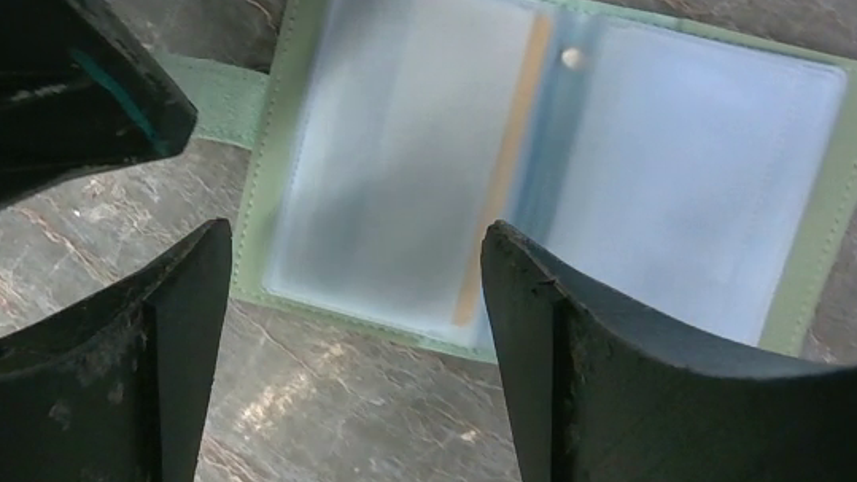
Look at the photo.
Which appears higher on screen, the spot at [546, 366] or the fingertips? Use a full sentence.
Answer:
The fingertips are higher in the picture.
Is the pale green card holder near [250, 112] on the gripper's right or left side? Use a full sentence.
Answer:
Horizontally, the pale green card holder is offset from the gripper to the left.
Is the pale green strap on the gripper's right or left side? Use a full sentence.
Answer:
Horizontally, the pale green strap is offset from the gripper to the left.
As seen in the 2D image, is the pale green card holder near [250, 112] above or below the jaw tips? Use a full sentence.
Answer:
In the 2D image, the pale green card holder near [250, 112] is above the jaw tips.
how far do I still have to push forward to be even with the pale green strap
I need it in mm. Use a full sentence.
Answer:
Moving straight along its axis, the tool tip reaches the level of the pale green strap after 47 millimeters.
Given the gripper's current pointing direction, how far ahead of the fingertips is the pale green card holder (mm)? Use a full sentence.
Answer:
Only counting the approach direction, the pale green card holder is forward of the fingertip plane by 42 millimeters.
